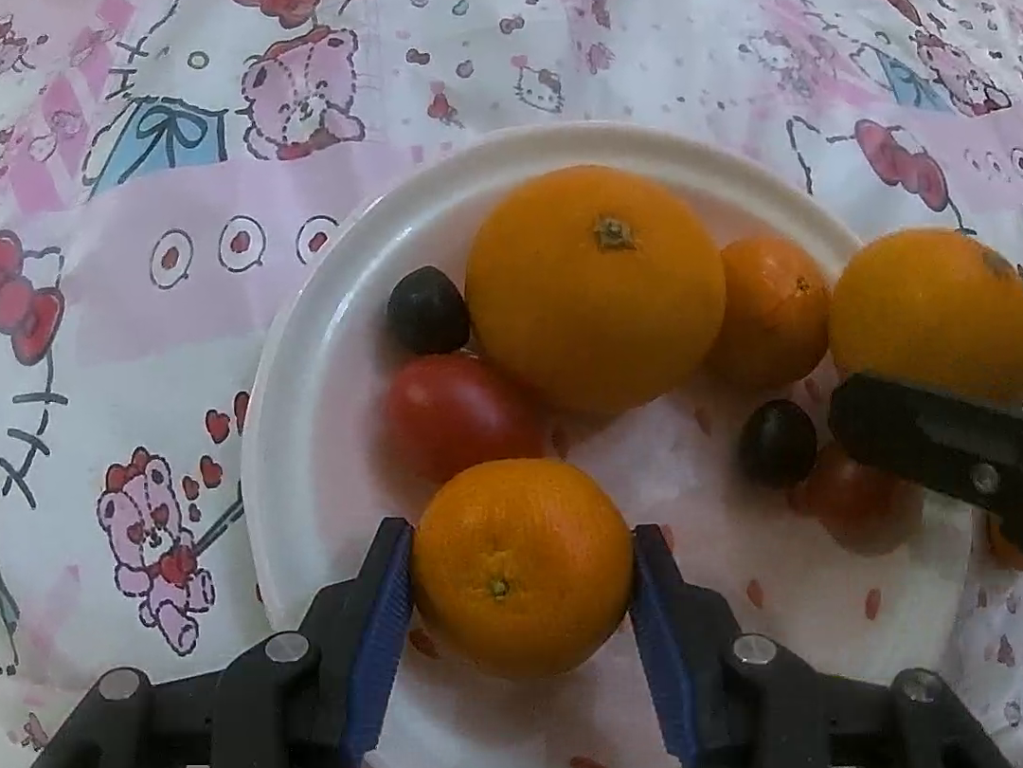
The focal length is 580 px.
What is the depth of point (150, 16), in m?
0.178
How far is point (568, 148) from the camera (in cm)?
16.1
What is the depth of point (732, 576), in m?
0.146
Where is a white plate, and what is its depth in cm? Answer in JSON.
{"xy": [485, 750], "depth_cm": 10.9}
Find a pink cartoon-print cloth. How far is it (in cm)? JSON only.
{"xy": [190, 23], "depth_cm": 17.5}
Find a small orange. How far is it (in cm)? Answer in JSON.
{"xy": [522, 549], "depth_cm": 9.8}
